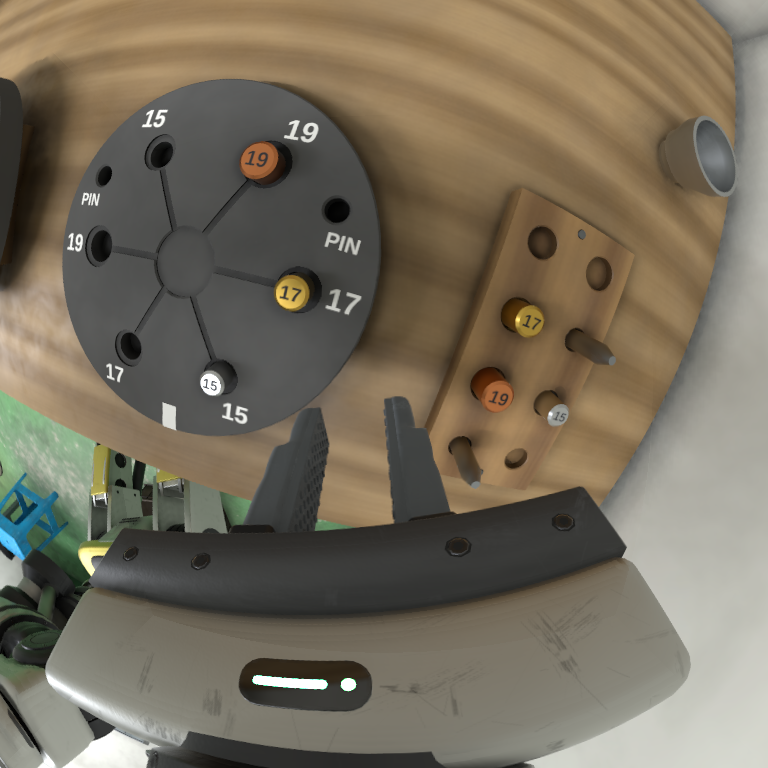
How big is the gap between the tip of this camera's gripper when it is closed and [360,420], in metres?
0.067

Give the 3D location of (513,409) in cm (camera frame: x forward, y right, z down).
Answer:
(20.1, 8.0, 1.6)

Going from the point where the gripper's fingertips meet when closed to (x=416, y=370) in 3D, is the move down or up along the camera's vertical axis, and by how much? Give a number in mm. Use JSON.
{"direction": "up", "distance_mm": 25}

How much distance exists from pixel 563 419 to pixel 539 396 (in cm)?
2.2

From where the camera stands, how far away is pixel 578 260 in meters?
0.167

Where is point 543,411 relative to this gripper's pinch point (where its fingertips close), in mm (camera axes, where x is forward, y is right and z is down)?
(39, 109, 0)

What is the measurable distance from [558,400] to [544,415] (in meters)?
0.013

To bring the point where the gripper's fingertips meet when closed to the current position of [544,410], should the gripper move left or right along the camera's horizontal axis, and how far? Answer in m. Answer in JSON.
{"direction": "right", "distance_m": 0.109}

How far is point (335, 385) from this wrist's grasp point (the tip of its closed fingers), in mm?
62

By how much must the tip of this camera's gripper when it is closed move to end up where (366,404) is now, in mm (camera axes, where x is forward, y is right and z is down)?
(63, 2, -4)

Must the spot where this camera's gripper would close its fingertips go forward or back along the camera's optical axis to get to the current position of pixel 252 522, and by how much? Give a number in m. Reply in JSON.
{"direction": "back", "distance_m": 0.068}

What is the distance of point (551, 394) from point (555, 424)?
0.066 feet

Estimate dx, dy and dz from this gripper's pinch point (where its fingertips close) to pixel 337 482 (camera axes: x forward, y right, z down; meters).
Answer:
(0.086, -0.021, 0.054)

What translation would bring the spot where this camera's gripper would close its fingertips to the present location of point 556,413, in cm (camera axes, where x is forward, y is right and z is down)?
(3.1, 11.3, 0.0)

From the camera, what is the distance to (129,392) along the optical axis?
178 mm

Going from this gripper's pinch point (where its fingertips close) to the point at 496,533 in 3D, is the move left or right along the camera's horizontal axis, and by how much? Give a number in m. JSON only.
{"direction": "right", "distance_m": 0.033}

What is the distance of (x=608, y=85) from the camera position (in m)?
0.131

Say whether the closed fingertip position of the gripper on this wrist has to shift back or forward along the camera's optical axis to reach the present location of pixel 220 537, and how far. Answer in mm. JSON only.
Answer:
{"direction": "back", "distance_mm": 89}

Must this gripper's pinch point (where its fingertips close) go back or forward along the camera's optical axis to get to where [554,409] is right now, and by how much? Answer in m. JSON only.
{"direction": "forward", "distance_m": 0.031}

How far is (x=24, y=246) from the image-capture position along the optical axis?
0.151 metres
